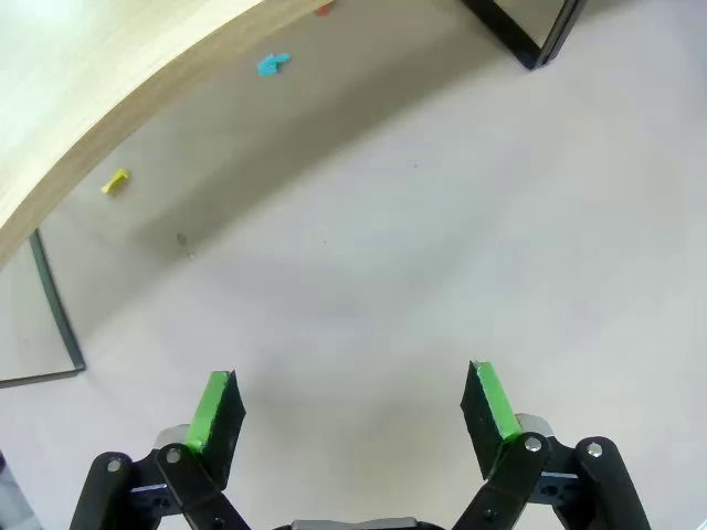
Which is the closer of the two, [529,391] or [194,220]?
[529,391]

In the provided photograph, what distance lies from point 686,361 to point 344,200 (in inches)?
10.64

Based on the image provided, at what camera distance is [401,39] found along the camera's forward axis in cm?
24.9

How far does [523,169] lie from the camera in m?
0.234

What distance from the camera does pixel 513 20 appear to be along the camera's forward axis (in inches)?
9.48

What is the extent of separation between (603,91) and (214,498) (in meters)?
0.321

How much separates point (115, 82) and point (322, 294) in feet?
0.562

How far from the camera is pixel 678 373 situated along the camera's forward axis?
21.1 centimetres

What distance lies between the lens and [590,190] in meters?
0.228

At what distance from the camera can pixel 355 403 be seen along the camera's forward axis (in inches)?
9.21

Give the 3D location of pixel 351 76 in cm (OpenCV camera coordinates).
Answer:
(-0.1, -13.2, 25.0)

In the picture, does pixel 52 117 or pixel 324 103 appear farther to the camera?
pixel 324 103

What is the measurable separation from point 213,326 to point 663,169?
335 millimetres

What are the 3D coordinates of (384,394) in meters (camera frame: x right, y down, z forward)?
(0.019, 0.074, 0.233)

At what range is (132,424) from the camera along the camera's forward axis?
248 mm

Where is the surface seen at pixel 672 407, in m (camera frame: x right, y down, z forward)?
(0.229, 0.098, 0.209)

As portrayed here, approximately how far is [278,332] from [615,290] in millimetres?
219

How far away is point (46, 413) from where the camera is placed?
0.258m

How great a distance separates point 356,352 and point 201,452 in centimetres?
14.8

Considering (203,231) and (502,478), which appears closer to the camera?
(502,478)

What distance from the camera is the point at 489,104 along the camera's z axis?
23.9 centimetres
